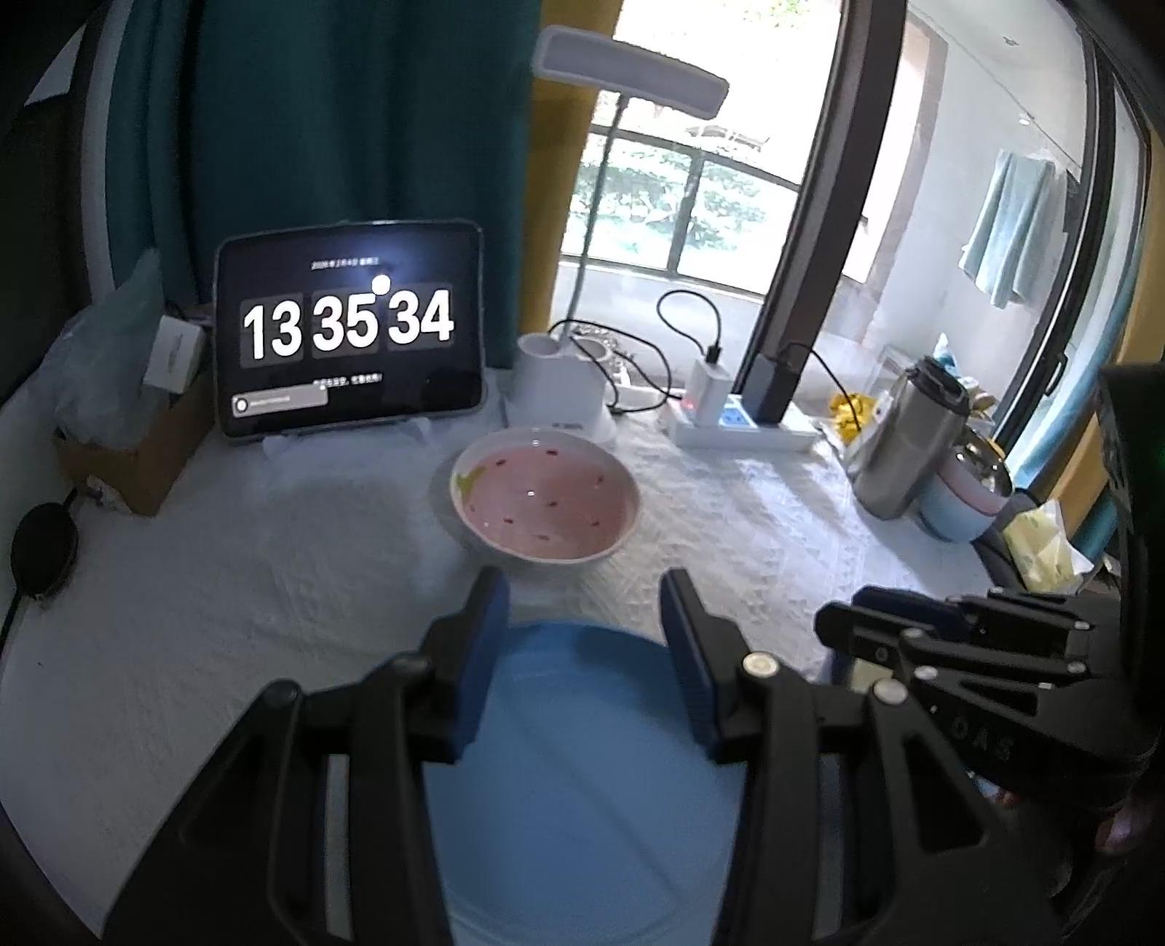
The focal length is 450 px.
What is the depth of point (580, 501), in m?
0.32
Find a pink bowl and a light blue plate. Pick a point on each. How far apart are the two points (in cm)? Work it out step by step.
Pink bowl: pixel (536, 494), depth ≈ 32.4 cm
Light blue plate: pixel (584, 822), depth ≈ 16.8 cm
Gap across the image ≈ 15.7 cm
Depth gap = 32.4 - 16.8 = 15.6 cm
Total distance = √(gap across the image² + depth gap²) = √(15.7² + 15.6²) = 22.1 cm
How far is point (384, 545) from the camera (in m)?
0.28
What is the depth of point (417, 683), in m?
0.07
